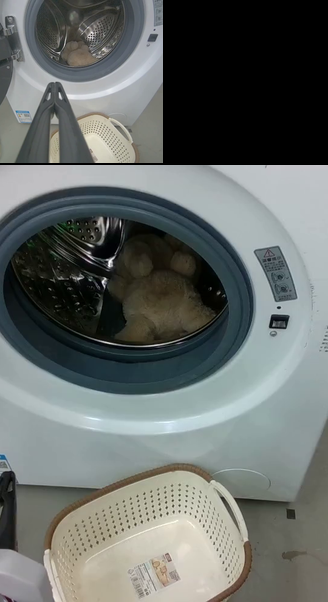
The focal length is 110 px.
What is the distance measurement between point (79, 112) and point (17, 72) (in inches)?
12.62

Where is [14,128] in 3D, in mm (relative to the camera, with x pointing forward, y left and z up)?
(554, 369, -266)

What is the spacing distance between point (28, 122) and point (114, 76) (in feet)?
1.60

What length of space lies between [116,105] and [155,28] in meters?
0.31

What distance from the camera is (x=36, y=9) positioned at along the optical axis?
26.4 centimetres

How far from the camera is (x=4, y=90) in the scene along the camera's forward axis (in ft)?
1.01

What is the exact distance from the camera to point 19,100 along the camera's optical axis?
0.44 meters

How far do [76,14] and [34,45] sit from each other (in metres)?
0.41

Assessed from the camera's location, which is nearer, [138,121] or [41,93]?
[41,93]

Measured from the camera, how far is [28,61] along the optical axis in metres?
0.35

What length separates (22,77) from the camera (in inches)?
14.54

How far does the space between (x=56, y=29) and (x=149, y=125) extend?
0.76 metres

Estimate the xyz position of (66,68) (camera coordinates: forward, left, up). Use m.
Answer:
(0.472, 0.065, 0.057)

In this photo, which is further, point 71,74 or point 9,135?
point 9,135

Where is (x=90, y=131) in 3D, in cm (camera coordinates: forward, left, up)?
(58.0, -4.0, -25.3)

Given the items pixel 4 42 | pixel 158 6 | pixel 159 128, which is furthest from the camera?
pixel 159 128

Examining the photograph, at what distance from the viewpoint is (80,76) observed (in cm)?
42.4

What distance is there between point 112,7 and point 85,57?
311 mm

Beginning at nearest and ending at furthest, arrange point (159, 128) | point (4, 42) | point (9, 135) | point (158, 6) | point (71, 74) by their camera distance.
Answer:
point (4, 42) → point (158, 6) → point (71, 74) → point (9, 135) → point (159, 128)

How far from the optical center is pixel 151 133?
2.154 ft

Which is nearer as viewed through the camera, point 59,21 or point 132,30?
point 132,30

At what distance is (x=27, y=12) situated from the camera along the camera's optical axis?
26.7 centimetres

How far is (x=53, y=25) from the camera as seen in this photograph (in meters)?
0.62
